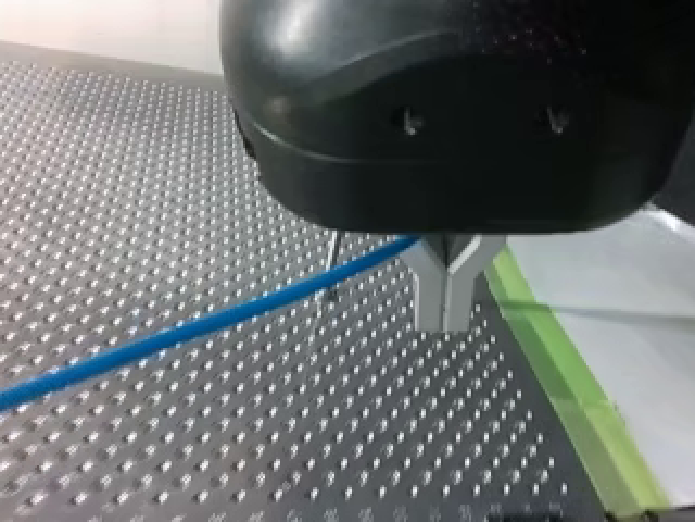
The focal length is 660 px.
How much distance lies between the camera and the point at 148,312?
0.47 meters

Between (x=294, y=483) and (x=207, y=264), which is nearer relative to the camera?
(x=294, y=483)

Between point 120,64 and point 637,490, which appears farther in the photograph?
point 120,64

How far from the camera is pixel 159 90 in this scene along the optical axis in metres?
0.80

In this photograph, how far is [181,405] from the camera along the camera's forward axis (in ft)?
1.33

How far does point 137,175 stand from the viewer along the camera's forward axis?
627 millimetres

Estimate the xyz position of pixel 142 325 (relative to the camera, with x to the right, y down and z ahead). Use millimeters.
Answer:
(-140, 44, 462)

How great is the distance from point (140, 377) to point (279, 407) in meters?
0.09

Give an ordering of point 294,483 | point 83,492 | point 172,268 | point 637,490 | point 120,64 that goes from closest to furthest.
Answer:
1. point 83,492
2. point 294,483
3. point 637,490
4. point 172,268
5. point 120,64

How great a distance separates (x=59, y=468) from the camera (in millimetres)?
355

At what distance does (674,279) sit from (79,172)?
0.60m

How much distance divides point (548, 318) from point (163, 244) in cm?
32.7

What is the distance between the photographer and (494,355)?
504mm

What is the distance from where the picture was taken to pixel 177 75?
2.815 ft

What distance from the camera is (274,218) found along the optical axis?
2.003ft

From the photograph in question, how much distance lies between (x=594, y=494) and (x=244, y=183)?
42.1 cm

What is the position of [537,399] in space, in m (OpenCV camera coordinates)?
(0.138, 0.101, 0.470)
